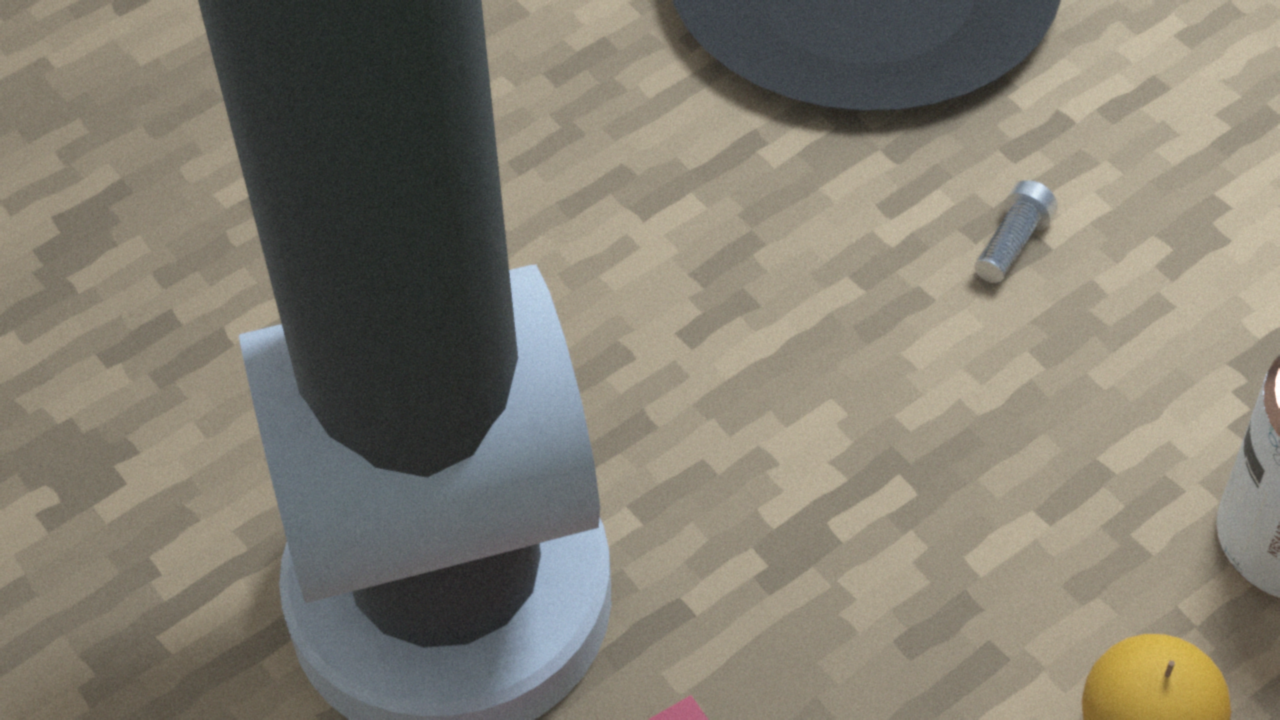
the bolt at (1016, 228) depth value - 42.1 inches
the spot at (729, 649) depth value - 37.7 inches
the spot at (498, 556) depth value - 34.7 inches
the spot at (778, 71) depth value - 45.0 inches
the spot at (205, 54) depth value - 46.4 inches
